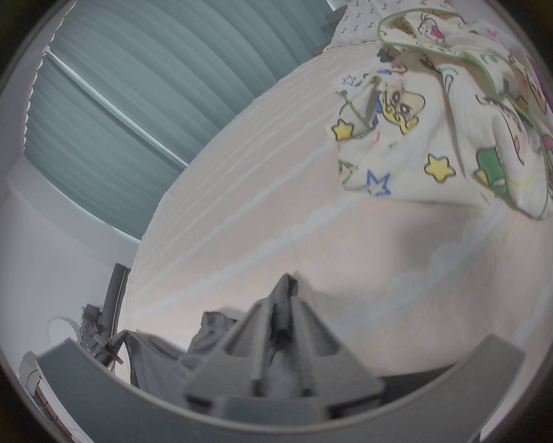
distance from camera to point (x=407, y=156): 76 mm.
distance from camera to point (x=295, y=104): 300 mm.
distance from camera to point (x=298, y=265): 115 mm.
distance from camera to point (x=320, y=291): 95 mm.
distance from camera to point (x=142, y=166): 1127 mm.
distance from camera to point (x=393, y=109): 76 mm.
